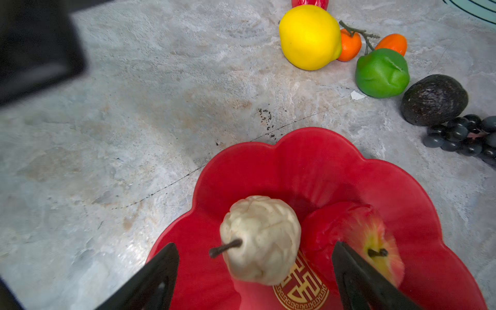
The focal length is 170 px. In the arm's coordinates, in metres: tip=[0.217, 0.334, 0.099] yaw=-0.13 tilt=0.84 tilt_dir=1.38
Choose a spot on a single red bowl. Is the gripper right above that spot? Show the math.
Single red bowl: at (295, 165)
Spot straight below the gripper: (251, 248)
Offset right in the image ≈ 0.048 m
Offset up in the image ≈ 0.066 m
Image right, in the arm's axes = (cos(yaw), sin(yaw)) = (cos(-0.13), sin(-0.13)) = (0.992, -0.130)
Image up, in the arm's axes = (-sin(yaw), cos(yaw)) = (0.130, 0.992)
Move = offset right * image right + offset up * image up = 0.048 * (0.992, -0.130) + 0.066 * (0.130, 0.992) = (0.056, 0.059) m
Target = tip + move = (0.217, 0.334) + (0.056, 0.059) = (0.273, 0.393) m
Length of the move = sqrt(0.056^2 + 0.059^2) = 0.081 m
Lined up (within 0.02 m)? 0.081 >= 0.02, so no
